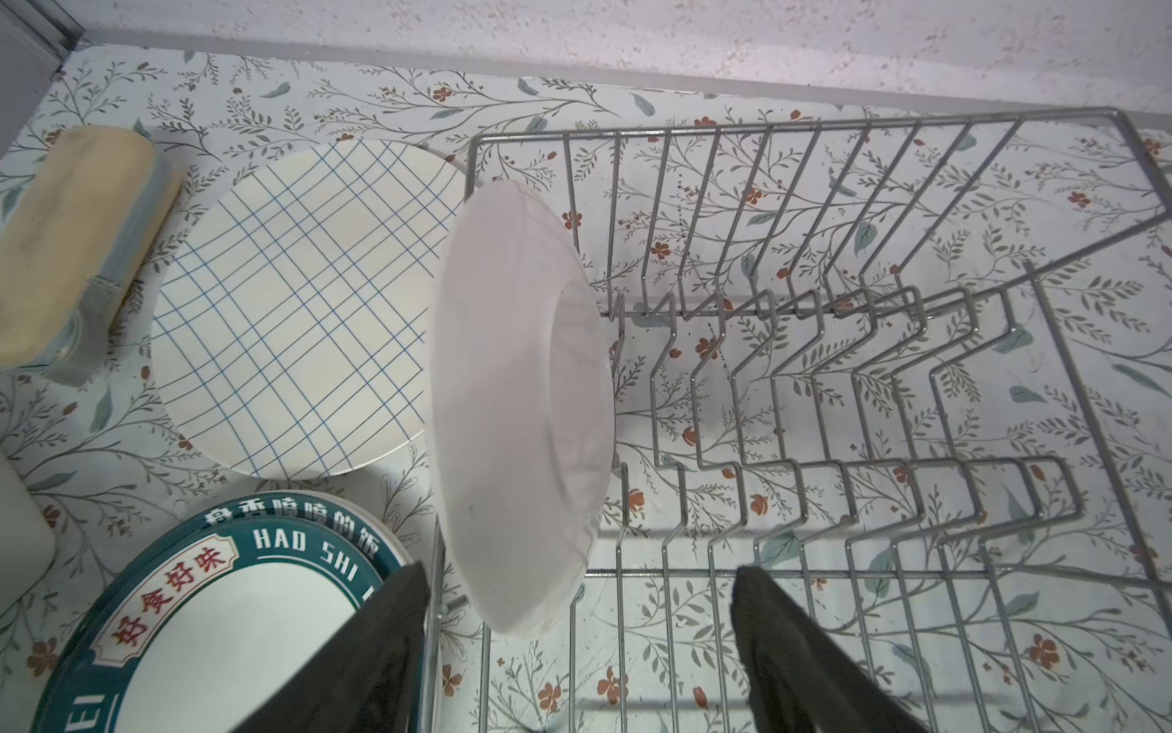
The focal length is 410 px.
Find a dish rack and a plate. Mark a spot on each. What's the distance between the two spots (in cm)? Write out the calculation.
Dish rack: at (832, 303), depth ≈ 29.7 cm
Plate: at (295, 294), depth ≈ 30.5 cm
Gap in the image plane ≈ 39.6 cm
Depth gap = 30.5 - 29.7 = 0.8 cm
Total distance = √(gap in the image plane² + depth gap²) = √(39.6² + 0.8²) = 39.6 cm
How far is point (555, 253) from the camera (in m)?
0.16
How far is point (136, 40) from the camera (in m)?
0.41
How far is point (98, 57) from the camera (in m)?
0.39
